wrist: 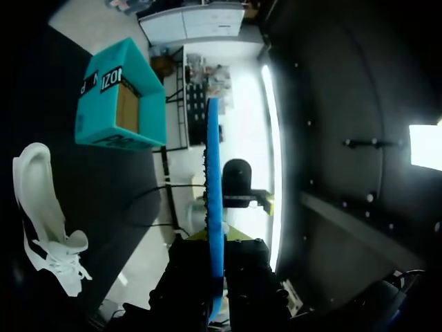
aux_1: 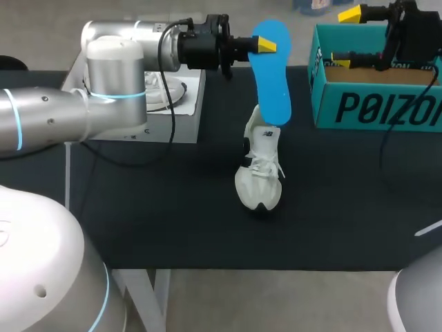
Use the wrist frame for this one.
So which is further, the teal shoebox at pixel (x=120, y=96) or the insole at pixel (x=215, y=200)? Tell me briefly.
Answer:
The teal shoebox sits farther back.
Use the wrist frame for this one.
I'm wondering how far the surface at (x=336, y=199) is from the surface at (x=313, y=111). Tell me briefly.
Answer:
They're about 1.78 m apart.
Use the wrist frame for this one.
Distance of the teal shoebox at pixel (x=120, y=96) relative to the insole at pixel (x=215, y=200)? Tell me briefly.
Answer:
I get 0.63 m.
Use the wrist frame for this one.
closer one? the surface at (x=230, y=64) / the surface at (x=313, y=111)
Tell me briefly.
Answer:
The surface at (x=313, y=111) is closest.
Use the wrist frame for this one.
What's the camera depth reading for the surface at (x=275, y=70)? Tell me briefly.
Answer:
Maybe 2.56 m.
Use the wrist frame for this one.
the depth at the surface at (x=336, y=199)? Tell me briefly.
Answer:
I'd say 1.90 m.
